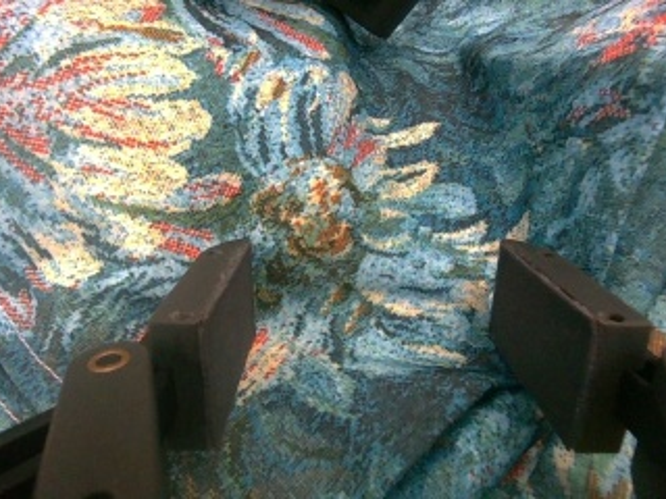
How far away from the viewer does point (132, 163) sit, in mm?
104 mm from the camera.
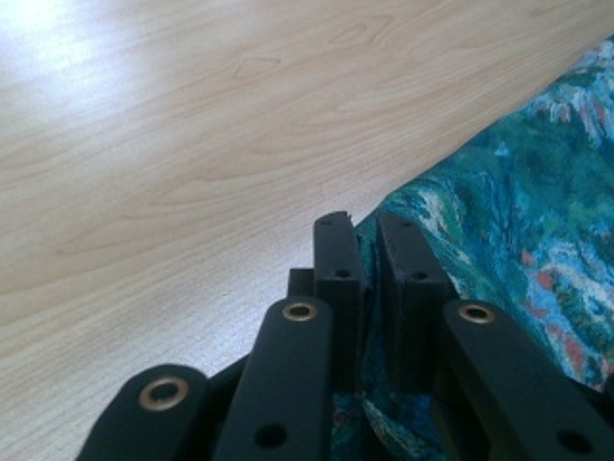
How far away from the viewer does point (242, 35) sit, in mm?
250 mm from the camera.
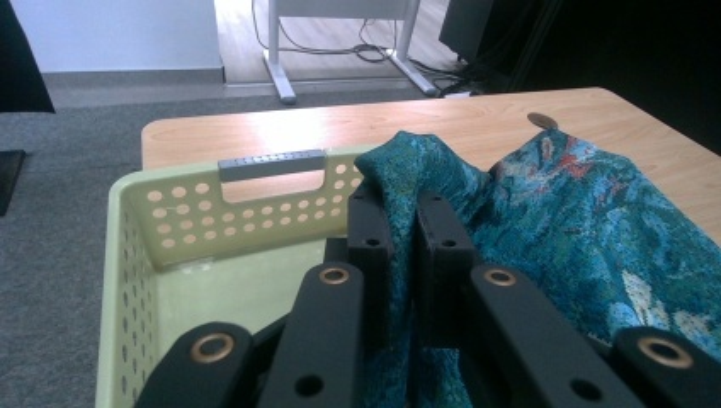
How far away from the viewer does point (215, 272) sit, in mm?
286 mm from the camera.
